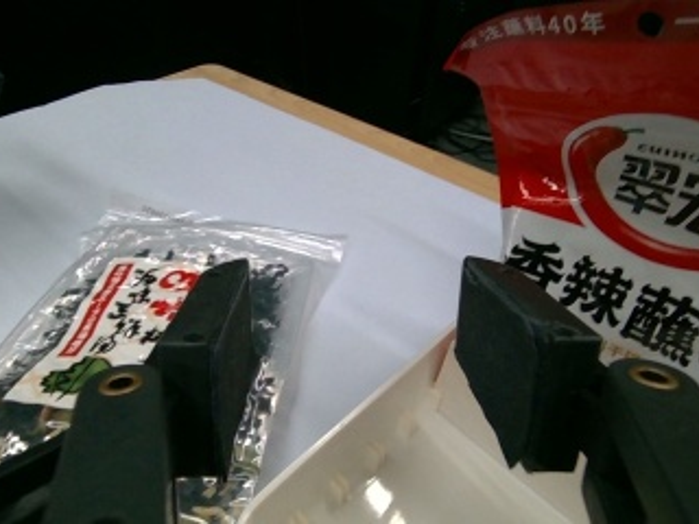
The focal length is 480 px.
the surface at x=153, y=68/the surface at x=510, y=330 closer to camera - The surface at x=510, y=330.
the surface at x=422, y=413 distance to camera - 25.7 cm.
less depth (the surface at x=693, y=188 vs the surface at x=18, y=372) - The surface at x=693, y=188.
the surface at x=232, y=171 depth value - 44.8 cm.
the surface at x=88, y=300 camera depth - 28.8 cm.
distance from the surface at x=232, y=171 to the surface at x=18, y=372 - 25.8 cm.
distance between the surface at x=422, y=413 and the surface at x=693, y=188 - 15.8 cm.
